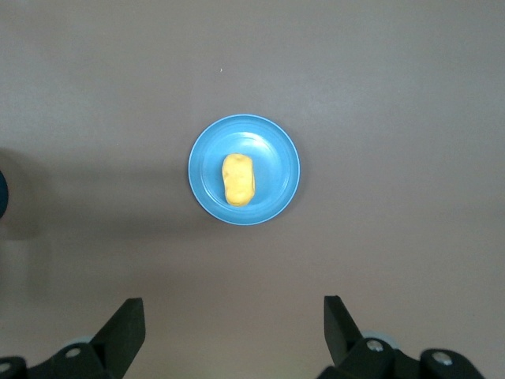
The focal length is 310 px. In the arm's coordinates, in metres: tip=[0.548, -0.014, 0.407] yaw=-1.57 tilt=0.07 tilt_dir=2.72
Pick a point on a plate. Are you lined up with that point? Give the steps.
Plate: pixel (276, 170)
Going straight down, the gripper lands at: (251, 187)
Offset right in the picture ≈ 0.044 m
Offset up in the picture ≈ 0.025 m
Picture right, in the arm's axes = (cos(yaw), sin(yaw)) = (cos(-1.57), sin(-1.57)) = (0.001, -1.000)
Picture up, in the arm's axes = (-sin(yaw), cos(yaw)) = (1.000, 0.001)
Move = offset right · picture right + offset up · picture up = 0.044 · (0.001, -1.000) + 0.025 · (1.000, 0.001) = (0.025, -0.044) m
Target = tip + move = (0.548, -0.014) + (0.025, -0.044) = (0.573, -0.058) m
Distance to move = √(0.025² + (-0.044)²) = 0.051 m
Lined up (within 0.02 m)? 0.051 ≥ 0.02, so no
